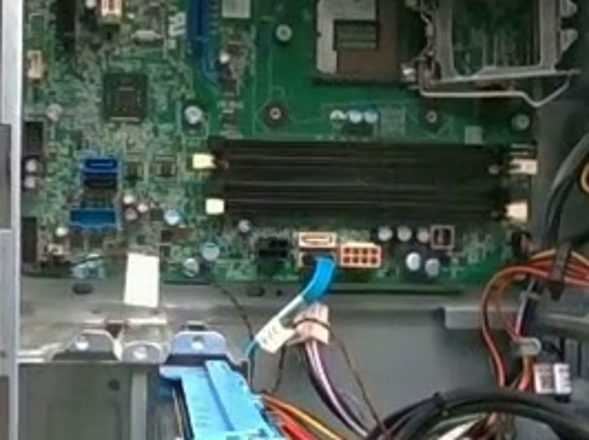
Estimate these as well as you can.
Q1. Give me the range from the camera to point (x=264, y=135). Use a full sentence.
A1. Point (x=264, y=135) is at a depth of 420 mm.

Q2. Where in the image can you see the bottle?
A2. The camera can't see the bottle from here.

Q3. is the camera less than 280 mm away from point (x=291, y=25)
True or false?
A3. False.

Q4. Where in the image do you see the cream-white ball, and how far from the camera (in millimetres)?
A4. I don't see a cream-white ball.

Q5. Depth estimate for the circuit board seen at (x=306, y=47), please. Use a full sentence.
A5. In camera coordinates, the circuit board seen at (x=306, y=47) has a depth of 424 mm.

